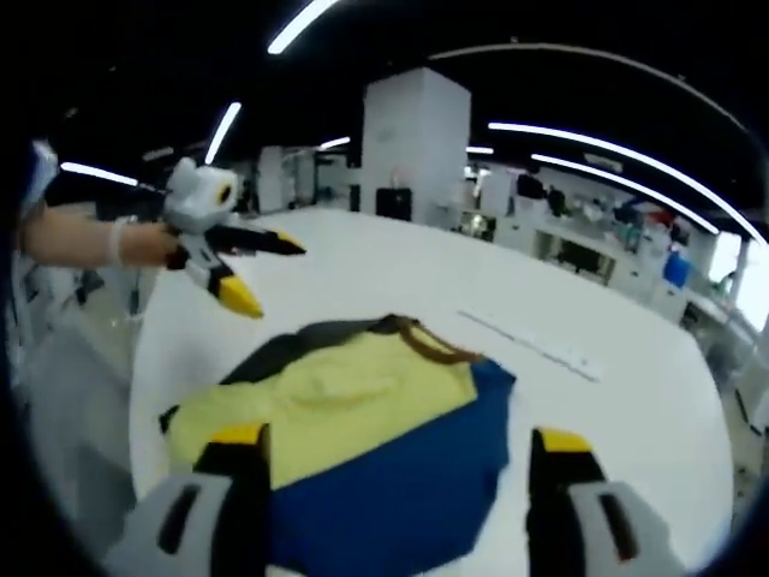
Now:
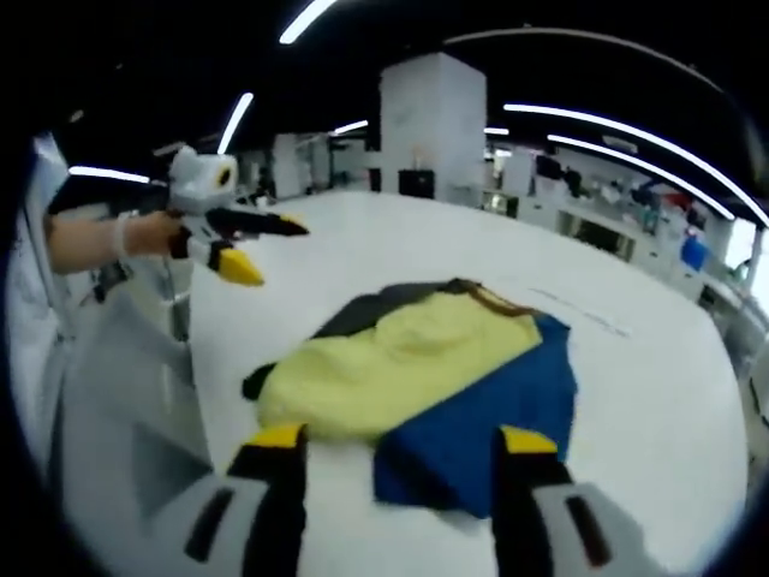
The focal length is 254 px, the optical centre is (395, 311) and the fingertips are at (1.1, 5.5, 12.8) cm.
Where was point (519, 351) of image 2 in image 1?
[448, 407]
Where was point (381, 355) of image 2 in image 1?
[277, 408]
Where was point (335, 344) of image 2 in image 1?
[233, 393]
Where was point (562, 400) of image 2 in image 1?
[483, 477]
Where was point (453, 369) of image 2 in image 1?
[359, 427]
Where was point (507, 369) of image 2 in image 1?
[428, 429]
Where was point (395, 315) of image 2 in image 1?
[307, 360]
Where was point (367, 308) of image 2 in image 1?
[279, 351]
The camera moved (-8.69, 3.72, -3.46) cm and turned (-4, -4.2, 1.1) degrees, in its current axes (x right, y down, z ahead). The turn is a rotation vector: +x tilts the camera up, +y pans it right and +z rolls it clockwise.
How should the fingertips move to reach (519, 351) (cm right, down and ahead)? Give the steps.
Same point in image 1: (448, 407)
Lens distortion: too large to triangulate
Depth ≈ 29.9 cm
Right of the camera ≈ 16.1 cm
Down from the camera ≈ 5.2 cm
From the fingertips = (right, down, depth) - fingertips = (16.1, 5.2, 29.9) - (1.1, 5.5, 12.8) = (15.0, -0.3, 17.1) cm
Would the fingertips close on that exact spot? no
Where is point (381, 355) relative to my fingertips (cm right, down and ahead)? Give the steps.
Same point in image 1: (277, 408)
Lens distortion: too large to triangulate
Depth ≈ 28.5 cm
Right of the camera = (x - centre x) × depth / focal length = (381 - 395) × 28.5 / 254 = -1.6 cm
Down from the camera = (y - centre y) × depth / focal length = (355 - 311) × 28.5 / 254 = 4.9 cm
From the fingertips = (right, down, depth) - fingertips = (-1.6, 4.9, 28.5) - (1.1, 5.5, 12.8) = (-2.7, -0.6, 15.7) cm
Would the fingertips close on that exact spot? no
